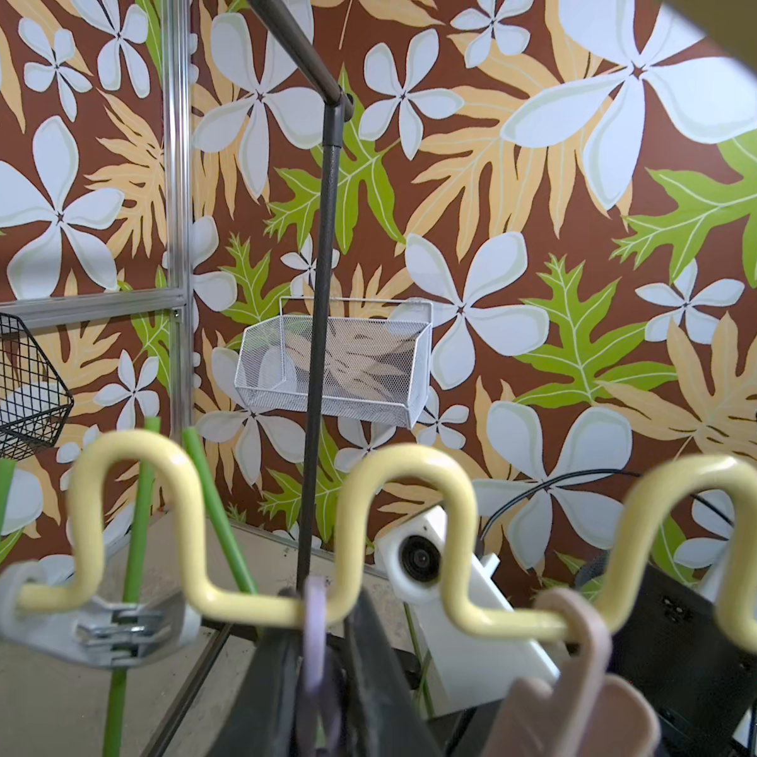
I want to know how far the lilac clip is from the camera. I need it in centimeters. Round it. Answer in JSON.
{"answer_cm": 7}
